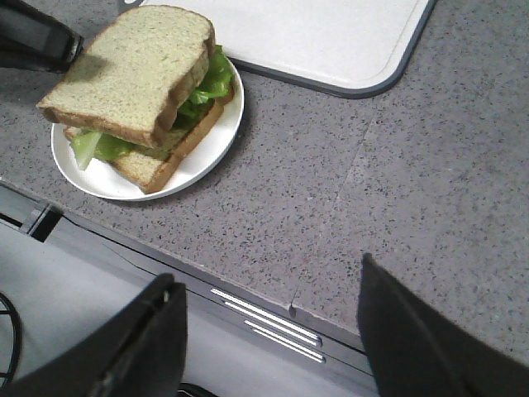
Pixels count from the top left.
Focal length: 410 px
The lateral and vertical move bringing the gripper in line with the bread at 129,101 is 10.8 centimeters to the left and 2.3 centimeters up.
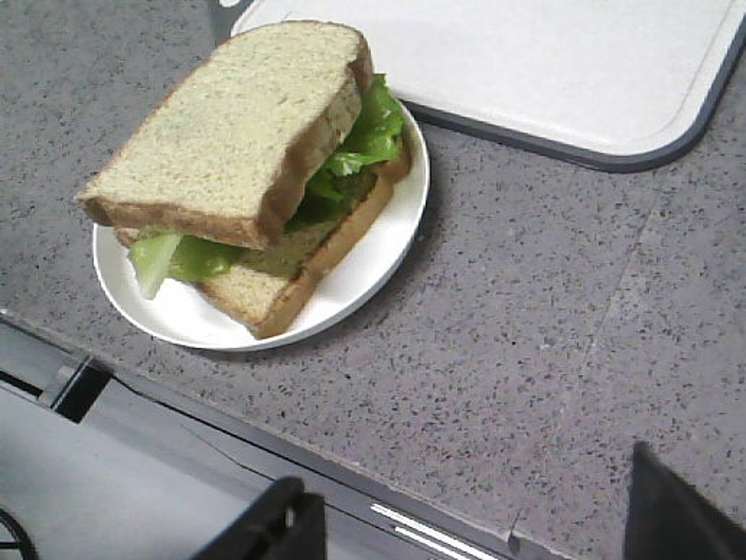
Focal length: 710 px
The lateral and vertical move bringing the gripper in line with the bread at 235,194 is 10.1 centimeters to the left and 1.7 centimeters up.
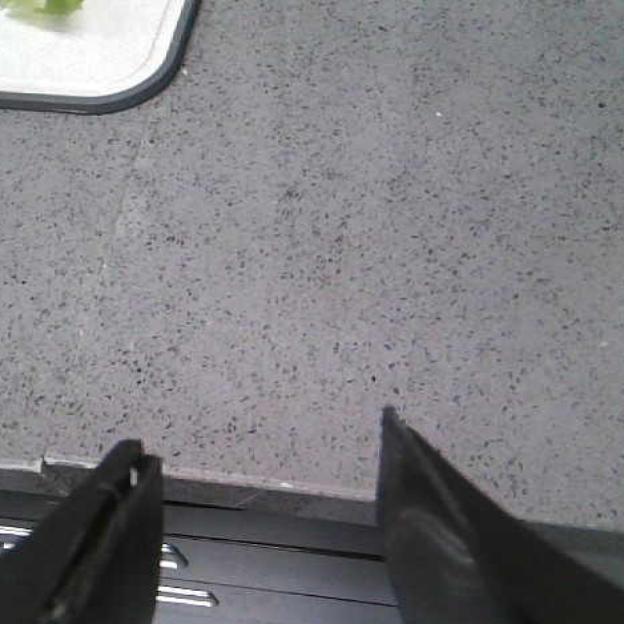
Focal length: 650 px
The lateral and vertical move bringing the gripper in line with the white cutting board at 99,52 is 9.4 centimeters to the left and 7.3 centimeters up.
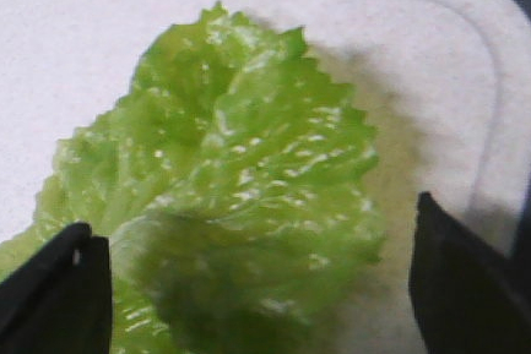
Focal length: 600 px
The lateral and vertical move bringing the gripper in line with the white cutting board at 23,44 is 9.5 centimeters to the left and 0.4 centimeters up.
